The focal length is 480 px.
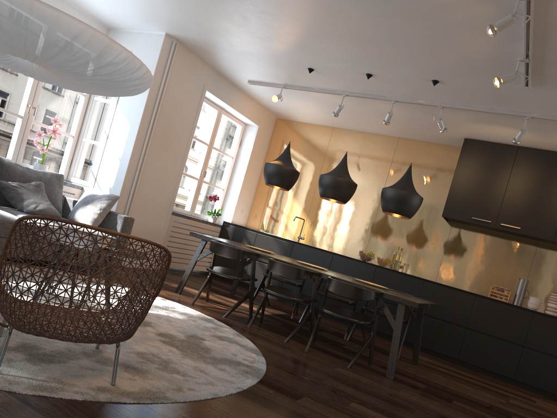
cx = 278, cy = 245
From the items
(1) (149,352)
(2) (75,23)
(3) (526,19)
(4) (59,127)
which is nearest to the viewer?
(2) (75,23)

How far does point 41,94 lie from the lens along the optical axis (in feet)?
158

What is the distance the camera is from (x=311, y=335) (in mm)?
4278

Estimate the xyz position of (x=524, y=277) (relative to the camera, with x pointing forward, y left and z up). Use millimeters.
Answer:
(6155, -3149, -411)

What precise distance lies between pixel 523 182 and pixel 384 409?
4006 mm

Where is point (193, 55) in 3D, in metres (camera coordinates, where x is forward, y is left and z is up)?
(6.04, 1.06, 2.38)

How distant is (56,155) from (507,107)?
2035 inches

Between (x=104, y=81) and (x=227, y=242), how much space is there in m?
2.41

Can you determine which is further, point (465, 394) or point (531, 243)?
point (531, 243)

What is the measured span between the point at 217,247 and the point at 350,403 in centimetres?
215

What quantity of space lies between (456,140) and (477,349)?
2742mm

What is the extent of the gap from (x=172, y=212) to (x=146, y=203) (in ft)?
1.64

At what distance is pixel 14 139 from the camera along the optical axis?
56.5ft

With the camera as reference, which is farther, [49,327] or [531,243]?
[531,243]

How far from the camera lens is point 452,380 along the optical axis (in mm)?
4763

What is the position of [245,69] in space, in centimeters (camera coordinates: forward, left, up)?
(607, 42, 221)

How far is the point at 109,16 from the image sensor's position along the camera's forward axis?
219 inches

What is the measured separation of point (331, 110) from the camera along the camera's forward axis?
672 cm

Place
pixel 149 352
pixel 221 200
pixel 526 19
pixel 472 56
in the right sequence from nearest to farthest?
pixel 149 352
pixel 526 19
pixel 472 56
pixel 221 200

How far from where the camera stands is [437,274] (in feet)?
21.8

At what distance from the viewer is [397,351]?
4.07 metres

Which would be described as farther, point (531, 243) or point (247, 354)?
point (531, 243)

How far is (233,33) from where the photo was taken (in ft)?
16.5
